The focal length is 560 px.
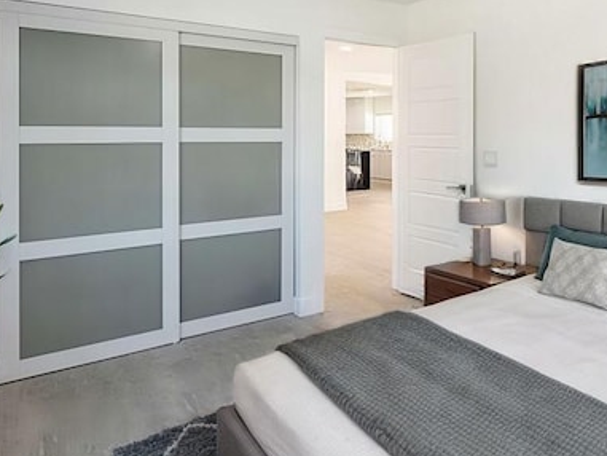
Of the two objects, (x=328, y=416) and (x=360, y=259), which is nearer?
(x=328, y=416)

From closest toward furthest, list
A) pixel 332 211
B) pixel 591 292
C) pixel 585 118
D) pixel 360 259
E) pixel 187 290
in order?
1. pixel 591 292
2. pixel 585 118
3. pixel 187 290
4. pixel 360 259
5. pixel 332 211

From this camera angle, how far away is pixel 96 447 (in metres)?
2.70

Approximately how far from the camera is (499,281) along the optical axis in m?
3.56

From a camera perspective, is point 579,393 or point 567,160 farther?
point 567,160

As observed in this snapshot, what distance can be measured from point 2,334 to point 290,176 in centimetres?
217

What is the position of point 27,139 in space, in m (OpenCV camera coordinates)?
(-1.60, -0.52, 3.46)

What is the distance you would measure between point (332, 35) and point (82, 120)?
1991 mm

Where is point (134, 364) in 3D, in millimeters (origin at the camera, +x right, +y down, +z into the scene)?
(-1072, 877, 3721)

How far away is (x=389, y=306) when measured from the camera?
4754 millimetres

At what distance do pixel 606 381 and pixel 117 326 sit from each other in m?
3.03

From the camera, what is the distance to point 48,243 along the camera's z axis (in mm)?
3589

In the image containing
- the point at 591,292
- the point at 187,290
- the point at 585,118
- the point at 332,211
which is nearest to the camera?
the point at 591,292

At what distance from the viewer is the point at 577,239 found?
315 centimetres

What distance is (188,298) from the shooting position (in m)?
4.13

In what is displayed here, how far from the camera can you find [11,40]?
3.37 metres

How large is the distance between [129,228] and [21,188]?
2.18ft

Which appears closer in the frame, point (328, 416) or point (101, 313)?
point (328, 416)

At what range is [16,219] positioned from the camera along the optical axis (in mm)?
3472

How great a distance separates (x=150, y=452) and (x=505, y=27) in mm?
3515

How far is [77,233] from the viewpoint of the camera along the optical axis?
3679mm

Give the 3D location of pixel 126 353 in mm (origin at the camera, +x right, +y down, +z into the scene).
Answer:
(-1171, 840, 3885)

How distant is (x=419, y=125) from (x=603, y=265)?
2.24 meters
